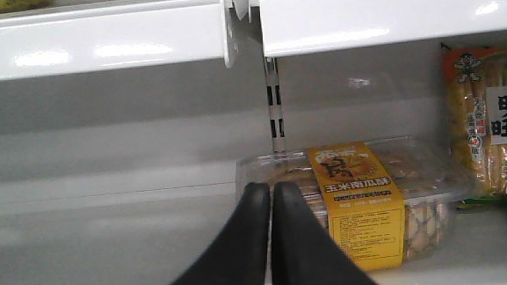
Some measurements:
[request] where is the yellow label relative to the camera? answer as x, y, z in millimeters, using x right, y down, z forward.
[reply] (86, 87, 410)
